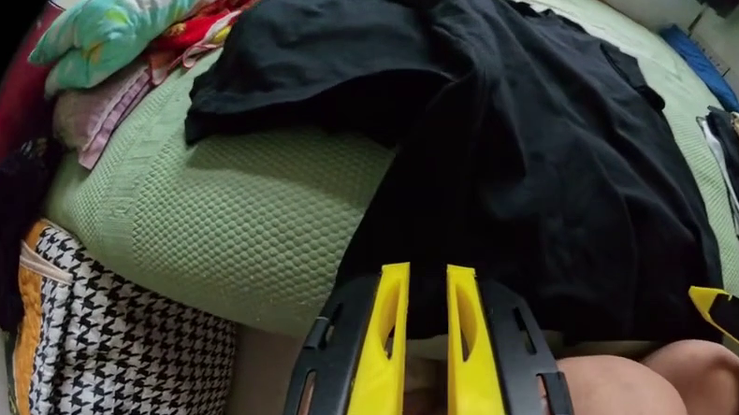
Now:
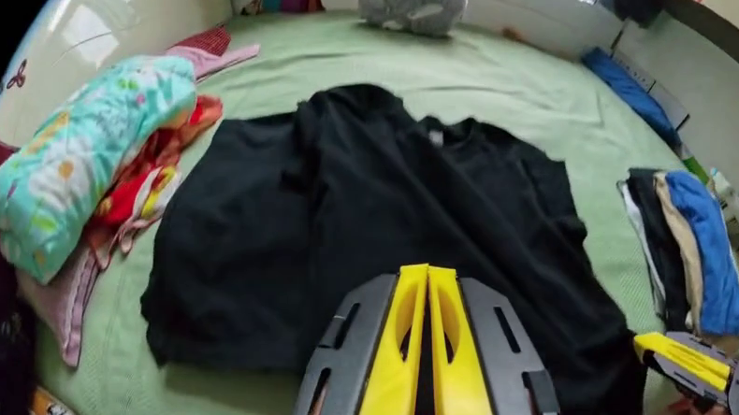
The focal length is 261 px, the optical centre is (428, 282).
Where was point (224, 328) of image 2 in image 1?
[291, 76]
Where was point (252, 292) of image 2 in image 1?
[335, 53]
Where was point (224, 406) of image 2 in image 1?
[252, 176]
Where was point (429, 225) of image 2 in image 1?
[529, 58]
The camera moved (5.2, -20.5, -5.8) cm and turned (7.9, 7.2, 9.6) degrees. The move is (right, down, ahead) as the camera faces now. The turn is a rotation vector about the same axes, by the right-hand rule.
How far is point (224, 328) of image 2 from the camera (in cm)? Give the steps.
Match in image 1: (291, 76)
Lens distortion: too large to triangulate
Depth by eye ≈ 25.3 cm
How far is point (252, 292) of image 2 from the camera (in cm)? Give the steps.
Match in image 1: (335, 53)
Lens distortion: too large to triangulate
Depth by eye ≈ 27.7 cm
